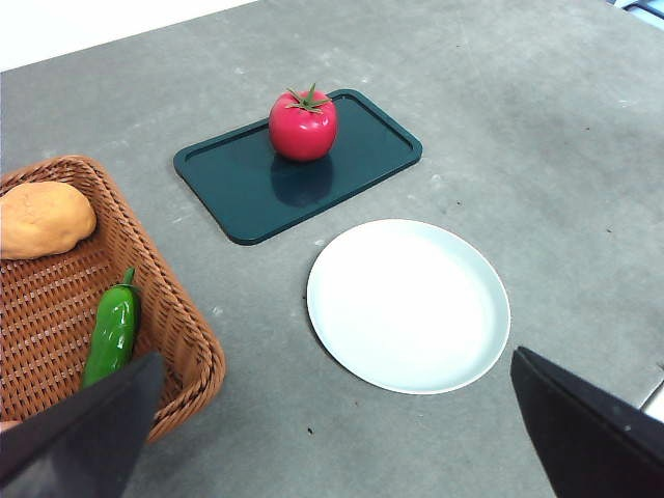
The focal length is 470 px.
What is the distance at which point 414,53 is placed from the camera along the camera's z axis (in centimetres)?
73.7

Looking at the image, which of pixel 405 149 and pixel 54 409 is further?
pixel 405 149

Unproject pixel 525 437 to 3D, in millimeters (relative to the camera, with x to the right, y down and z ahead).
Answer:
(150, 151, 382)

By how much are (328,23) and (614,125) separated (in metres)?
0.461

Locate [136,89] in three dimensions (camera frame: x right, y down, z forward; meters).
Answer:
(-0.268, -0.211, 0.625)

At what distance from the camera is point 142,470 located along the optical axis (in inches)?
13.67

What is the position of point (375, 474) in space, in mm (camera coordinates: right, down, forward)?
(27, 170, 357)

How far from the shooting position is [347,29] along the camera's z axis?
766 millimetres

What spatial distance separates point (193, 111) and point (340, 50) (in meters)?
0.258

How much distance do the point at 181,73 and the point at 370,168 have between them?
31.2 centimetres

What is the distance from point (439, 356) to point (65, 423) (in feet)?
1.192

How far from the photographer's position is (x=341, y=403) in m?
0.389

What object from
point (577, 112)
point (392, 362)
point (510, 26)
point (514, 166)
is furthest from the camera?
point (510, 26)

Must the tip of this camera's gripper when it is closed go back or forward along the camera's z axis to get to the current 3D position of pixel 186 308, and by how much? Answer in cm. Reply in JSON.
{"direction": "forward", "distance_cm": 23.6}

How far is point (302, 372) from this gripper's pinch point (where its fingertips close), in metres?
0.290

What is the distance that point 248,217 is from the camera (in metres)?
0.499

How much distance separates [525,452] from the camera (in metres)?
0.375

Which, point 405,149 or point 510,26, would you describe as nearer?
point 405,149

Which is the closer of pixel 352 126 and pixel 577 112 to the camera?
pixel 352 126

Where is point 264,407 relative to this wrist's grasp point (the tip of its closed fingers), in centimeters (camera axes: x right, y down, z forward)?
(-6.2, 9.8, 25.8)

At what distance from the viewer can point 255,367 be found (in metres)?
0.402

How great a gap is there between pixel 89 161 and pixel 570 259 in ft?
1.614

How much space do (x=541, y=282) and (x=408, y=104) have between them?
31.2 centimetres

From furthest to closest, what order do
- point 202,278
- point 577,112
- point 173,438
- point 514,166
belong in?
point 577,112 → point 514,166 → point 202,278 → point 173,438

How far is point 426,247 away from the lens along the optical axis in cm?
48.8

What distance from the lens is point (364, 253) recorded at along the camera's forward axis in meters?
0.479

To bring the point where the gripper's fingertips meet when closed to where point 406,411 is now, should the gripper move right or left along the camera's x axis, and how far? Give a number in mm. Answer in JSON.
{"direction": "right", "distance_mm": 54}
